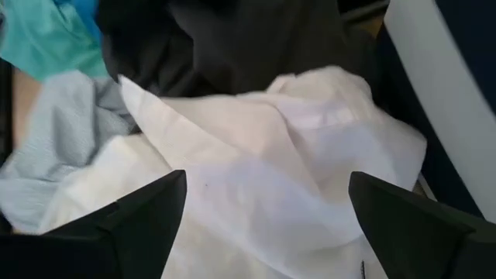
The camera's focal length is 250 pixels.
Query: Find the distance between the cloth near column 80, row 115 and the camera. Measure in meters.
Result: around 0.293 m
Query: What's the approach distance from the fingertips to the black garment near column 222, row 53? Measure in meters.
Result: around 0.122 m
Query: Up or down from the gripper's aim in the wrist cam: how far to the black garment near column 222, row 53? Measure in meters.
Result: 0.050 m up
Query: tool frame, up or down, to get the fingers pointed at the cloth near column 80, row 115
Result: down
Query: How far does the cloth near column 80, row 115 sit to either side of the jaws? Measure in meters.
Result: 0.209 m left
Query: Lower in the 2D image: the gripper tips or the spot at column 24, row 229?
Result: the spot at column 24, row 229
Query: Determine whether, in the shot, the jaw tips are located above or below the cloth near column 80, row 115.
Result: below
